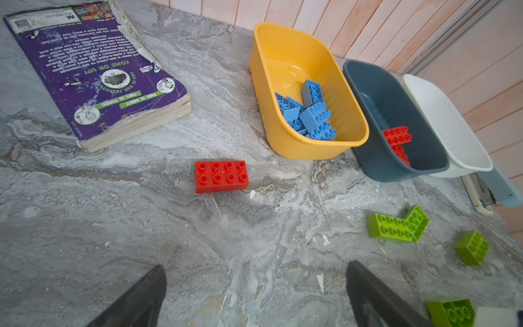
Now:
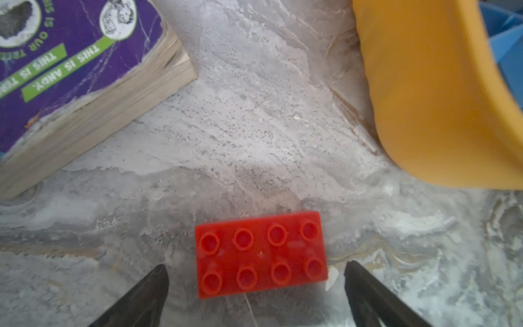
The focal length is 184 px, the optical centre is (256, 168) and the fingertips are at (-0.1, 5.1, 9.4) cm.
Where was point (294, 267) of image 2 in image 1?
[235, 176]
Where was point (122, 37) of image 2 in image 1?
[167, 92]
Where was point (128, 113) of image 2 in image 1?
[160, 121]
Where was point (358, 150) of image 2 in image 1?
[261, 147]
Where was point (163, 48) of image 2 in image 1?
[184, 98]
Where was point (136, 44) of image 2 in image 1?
[173, 95]
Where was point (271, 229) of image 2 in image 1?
[226, 163]
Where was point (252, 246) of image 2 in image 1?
[219, 168]
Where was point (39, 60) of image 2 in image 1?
[128, 94]
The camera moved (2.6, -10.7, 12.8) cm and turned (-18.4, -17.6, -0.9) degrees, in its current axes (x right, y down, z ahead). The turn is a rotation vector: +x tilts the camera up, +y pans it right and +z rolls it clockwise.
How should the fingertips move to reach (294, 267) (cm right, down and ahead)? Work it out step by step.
Same point in image 1: (235, 176)
Lens distortion: small
With the camera's turn undone = (235, 176) rotated by (18.4, 17.6, 0.9) degrees = (293, 115)
Disparity in y = 115 − 267 = -152 px
Pixels from centre = 115 − 168 = -53 px
Depth = (focal length × move down − pixels from centre × move ahead) / disparity = (184 × (-10.7) − (-53) × 12.8) / (-152) = (-1968.8 − (-678.4)) / (-152) = -1290.4 / (-152) = 8.5 cm
Right of the camera ≈ 1.7 cm
Down from the camera ≈ 4.3 cm
Offset = (right, down, depth) − fingertips = (1.7, 4.3, 8.5) − (-0.1, 5.1, 9.4) = (1.8, -0.8, -0.9) cm
Between the fingers? maybe
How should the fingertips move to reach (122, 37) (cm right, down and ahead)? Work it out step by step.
Same point in image 1: (167, 92)
Lens distortion: small
With the camera's turn undone = (167, 92) rotated by (18.4, 17.6, 0.9) degrees = (221, 21)
Disparity in x = 221 − 122 = 99 px
Pixels from centre = 221 − 256 = -35 px
Depth = (focal length × move right − pixels from centre × move ahead) / disparity = (184 × 2.6 − (-35) × 12.8) / 99 = (478.4 − (-448)) / 99 = 926.4 / 99 = 9.4 cm
Right of the camera ≈ -6.8 cm
Down from the camera ≈ -6.2 cm
Offset = (right, down, depth) − fingertips = (-6.8, -6.2, 9.4) − (-0.1, 5.1, 9.4) = (-6.7, -11.3, 0.0) cm
Between the fingers? no
